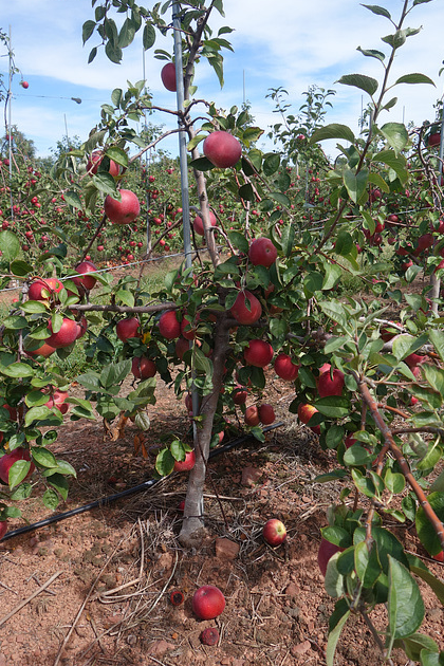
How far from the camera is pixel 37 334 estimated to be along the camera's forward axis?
3.45ft

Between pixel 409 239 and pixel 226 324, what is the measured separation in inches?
114

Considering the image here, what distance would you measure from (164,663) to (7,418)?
30.3 inches

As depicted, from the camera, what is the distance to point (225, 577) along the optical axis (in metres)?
1.48

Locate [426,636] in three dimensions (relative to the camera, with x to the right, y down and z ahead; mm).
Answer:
(209, 311, 475)

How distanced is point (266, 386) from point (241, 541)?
1.33 meters

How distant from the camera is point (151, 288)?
5.77 meters

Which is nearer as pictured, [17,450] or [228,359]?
[17,450]

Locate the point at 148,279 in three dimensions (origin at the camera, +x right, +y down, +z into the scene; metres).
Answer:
(-0.96, -0.70, 6.08)

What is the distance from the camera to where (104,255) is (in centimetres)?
752

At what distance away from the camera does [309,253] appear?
1.22 metres

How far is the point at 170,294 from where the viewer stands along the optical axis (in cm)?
133

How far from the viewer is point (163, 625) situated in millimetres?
1345

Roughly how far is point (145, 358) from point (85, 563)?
708mm

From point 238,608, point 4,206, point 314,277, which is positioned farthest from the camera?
point 4,206

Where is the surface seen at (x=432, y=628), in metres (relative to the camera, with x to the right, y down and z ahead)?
(0.59, 0.83, 1.31)

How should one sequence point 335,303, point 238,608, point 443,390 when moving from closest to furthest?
point 443,390
point 335,303
point 238,608

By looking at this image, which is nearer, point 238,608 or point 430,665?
point 430,665

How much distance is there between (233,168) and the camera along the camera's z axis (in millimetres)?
1326

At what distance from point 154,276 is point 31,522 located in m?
5.01

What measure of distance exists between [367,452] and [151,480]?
4.38 feet

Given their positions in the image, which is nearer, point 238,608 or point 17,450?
point 17,450

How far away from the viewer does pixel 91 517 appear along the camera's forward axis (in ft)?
5.72
